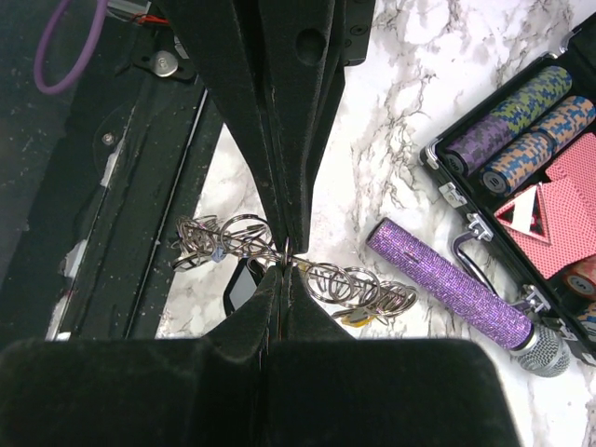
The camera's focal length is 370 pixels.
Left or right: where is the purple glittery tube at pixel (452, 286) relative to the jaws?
Right.
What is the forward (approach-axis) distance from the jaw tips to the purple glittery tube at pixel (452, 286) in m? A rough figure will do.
0.11 m.
